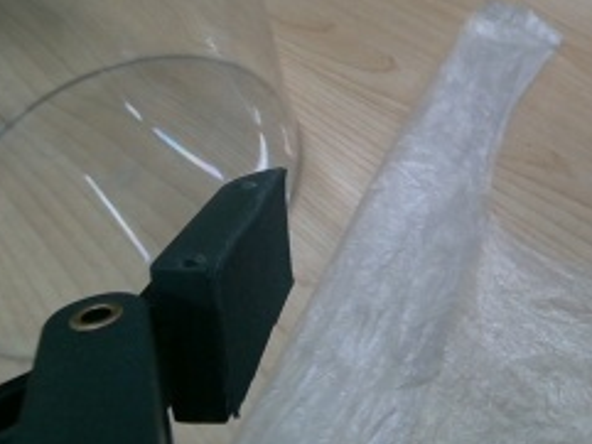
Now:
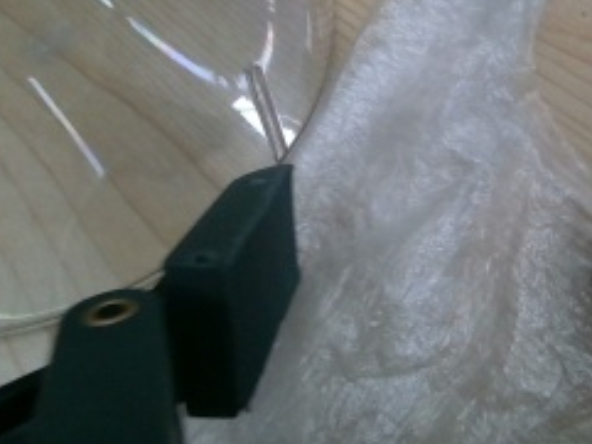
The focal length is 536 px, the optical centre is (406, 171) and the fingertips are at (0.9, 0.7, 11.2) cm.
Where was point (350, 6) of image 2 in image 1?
[370, 148]
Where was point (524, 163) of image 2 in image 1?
[487, 252]
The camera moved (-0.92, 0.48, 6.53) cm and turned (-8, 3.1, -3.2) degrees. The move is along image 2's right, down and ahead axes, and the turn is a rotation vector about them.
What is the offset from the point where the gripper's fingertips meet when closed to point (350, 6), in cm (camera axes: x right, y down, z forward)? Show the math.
In image 1: (370, 148)
Lens distortion: small
Without the rotation = (370, 148) rotated by (8, -3.1, 3.2) degrees = (343, 69)
Shift in y = 69 - 6 = 63 px
Pixels from centre = 69 - 171 = -102 px
Depth = (focal length * move down - pixels from centre * move ahead) / shift = (536 * 0.48 - (-102) * 6.53) / 63 = (257.28 - (-666.06)) / 63 = 923.34 / 63 = 14.7 cm
Right of the camera = (x - centre x) * depth / focal length = (350 - 406) * 14.7 / 536 = -1.5 cm
Down from the camera = (y - centre y) * depth / focal length = (6 - 171) * 14.7 / 536 = -4.5 cm
From the fingertips = (right, down, depth) - fingertips = (-1.5, -4.5, 14.7) - (0.9, 0.7, 11.2) = (-2.4, -5.2, 3.5) cm
Is that point where the fingertips would close? no
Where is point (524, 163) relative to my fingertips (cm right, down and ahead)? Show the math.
In image 1: (487, 252)
Lens distortion: small
Without the rotation = (487, 252) rotated by (8, -3.1, 3.2) degrees = (454, 180)
Shift in x = 454 - 524 = -70 px
Pixels from centre = 454 - 406 = 48 px
Depth = (focal length * move right - pixels from centre * move ahead) / shift = (536 * (-0.92) - 48 * 6.53) / (-70) = (-493.12 - 313.44) / (-70) = -806.56 / (-70) = 11.5 cm
Right of the camera = (x - centre x) * depth / focal length = (524 - 406) * 11.5 / 536 = 2.5 cm
Down from the camera = (y - centre y) * depth / focal length = (163 - 171) * 11.5 / 536 = -0.2 cm
From the fingertips = (right, down, depth) - fingertips = (2.5, -0.2, 11.5) - (0.9, 0.7, 11.2) = (1.6, -0.9, 0.3) cm
Is that point where the fingertips would close? yes
